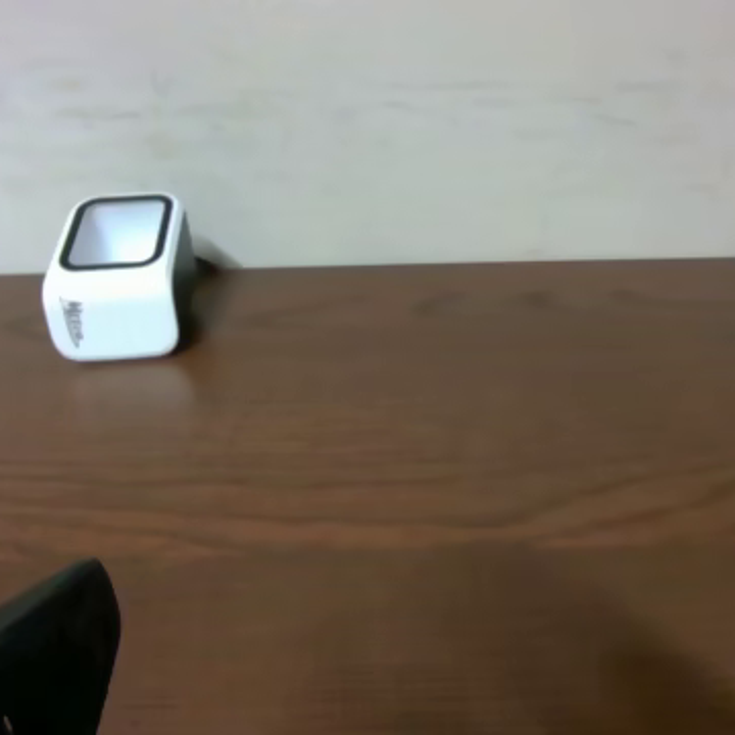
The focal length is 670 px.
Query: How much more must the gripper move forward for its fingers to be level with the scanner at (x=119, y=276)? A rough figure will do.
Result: ~362mm
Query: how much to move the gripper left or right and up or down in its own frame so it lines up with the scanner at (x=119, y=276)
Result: 217mm left, 61mm down
